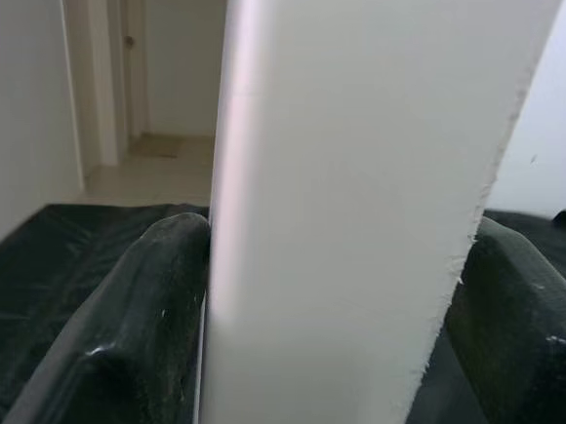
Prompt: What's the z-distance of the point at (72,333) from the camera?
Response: The point at (72,333) lies at roughly 2.3 inches from the camera.

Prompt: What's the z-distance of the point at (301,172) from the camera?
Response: The point at (301,172) lies at roughly 2.4 inches from the camera.

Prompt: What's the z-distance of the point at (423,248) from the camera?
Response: The point at (423,248) lies at roughly 2.5 inches from the camera.

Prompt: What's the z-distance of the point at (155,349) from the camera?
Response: The point at (155,349) lies at roughly 2.4 inches from the camera.

